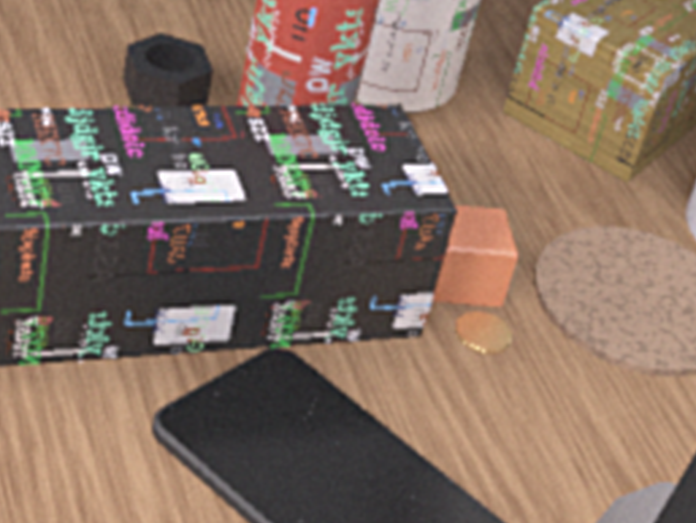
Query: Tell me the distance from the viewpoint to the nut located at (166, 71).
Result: 82.9 centimeters
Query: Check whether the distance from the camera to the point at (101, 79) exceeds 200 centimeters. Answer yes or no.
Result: no
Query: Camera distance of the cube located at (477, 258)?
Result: 75.1 centimeters
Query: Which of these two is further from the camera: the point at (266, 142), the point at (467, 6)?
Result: the point at (467, 6)
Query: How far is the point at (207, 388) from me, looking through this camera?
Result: 68.5 centimeters
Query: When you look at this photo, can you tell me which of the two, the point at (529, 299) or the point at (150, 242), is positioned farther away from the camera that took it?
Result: the point at (529, 299)
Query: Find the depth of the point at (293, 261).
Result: 69.3 centimeters
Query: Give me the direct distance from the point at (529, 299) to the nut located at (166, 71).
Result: 20.8 centimeters
